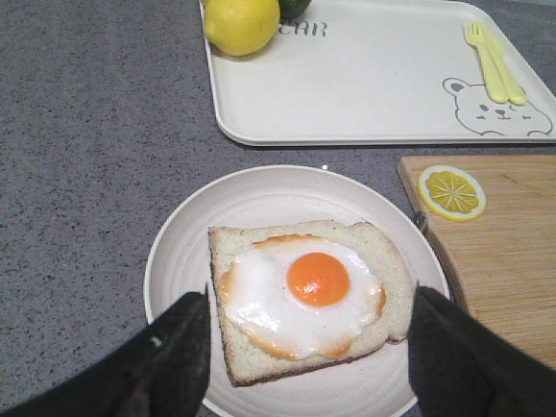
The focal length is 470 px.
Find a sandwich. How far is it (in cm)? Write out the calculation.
Location: (308, 293)
Endpoints: (218, 308), (412, 277)
Apparent span = √((412 − 218)² + (308 − 277)²) = 196 px
Physical span ≈ 13.5 cm
Distance from the camera = focal length × physical span / apparent span = 470 × 13.5 / 196 = 32.4 cm
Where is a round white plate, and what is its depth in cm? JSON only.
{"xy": [316, 408], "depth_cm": 27.7}
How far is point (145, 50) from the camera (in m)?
0.467
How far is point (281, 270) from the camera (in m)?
0.307
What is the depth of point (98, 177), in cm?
35.9
